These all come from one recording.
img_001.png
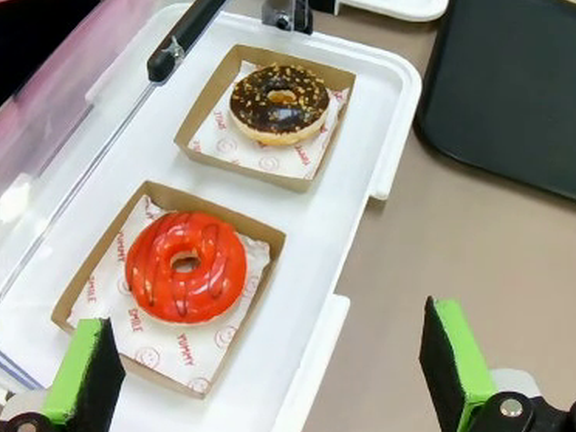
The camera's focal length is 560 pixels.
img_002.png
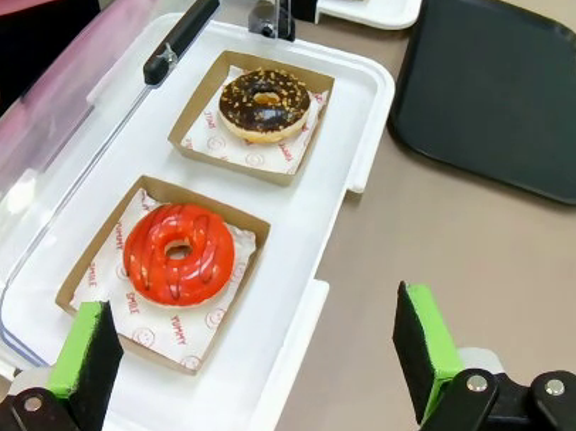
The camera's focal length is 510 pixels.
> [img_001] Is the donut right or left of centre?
left
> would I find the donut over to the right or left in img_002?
left
